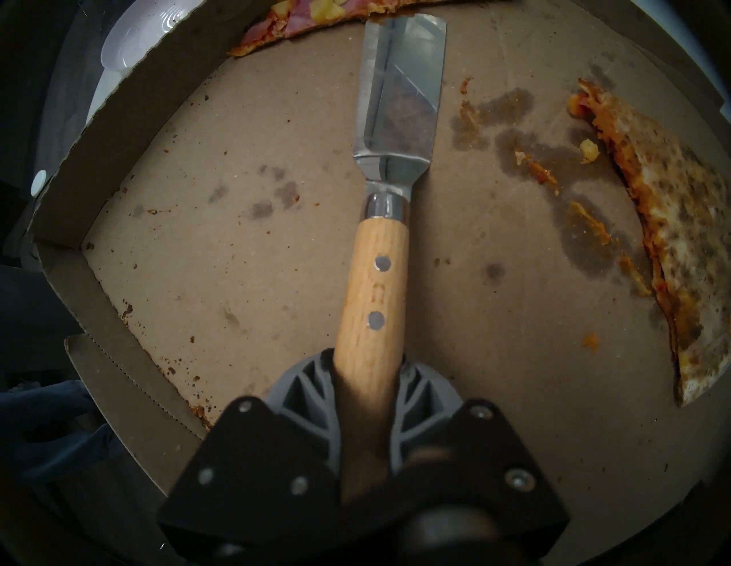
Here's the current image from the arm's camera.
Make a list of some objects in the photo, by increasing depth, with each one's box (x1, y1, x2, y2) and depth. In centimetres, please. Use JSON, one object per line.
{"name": "cardboard pizza box", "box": [32, 0, 731, 564], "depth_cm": 15.9}
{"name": "pizza slice", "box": [228, 0, 445, 57], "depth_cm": 16.4}

